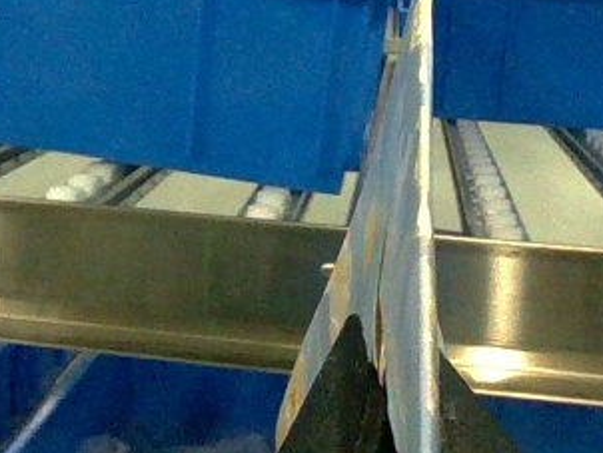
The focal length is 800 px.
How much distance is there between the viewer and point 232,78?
617 millimetres

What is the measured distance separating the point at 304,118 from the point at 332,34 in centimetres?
7.0

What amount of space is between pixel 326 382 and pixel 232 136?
563 mm

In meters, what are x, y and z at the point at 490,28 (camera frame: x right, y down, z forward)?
(0.207, -0.217, 0.860)

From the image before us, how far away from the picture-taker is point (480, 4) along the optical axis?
0.853 meters

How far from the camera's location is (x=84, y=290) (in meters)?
0.520

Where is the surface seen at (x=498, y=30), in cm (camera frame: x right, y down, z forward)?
(21.5, -21.5, 86.0)

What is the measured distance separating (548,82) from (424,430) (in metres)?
0.860

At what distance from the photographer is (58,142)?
2.129ft

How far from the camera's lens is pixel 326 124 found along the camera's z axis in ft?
2.013

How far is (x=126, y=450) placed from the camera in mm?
1099

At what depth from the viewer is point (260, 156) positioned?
0.637 meters

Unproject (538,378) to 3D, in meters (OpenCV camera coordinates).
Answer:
(0.141, 0.090, 0.484)

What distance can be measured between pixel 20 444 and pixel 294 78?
1.859ft

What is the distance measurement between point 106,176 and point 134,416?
2.132 feet

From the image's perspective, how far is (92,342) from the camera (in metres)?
0.520

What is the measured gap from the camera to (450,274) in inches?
19.07
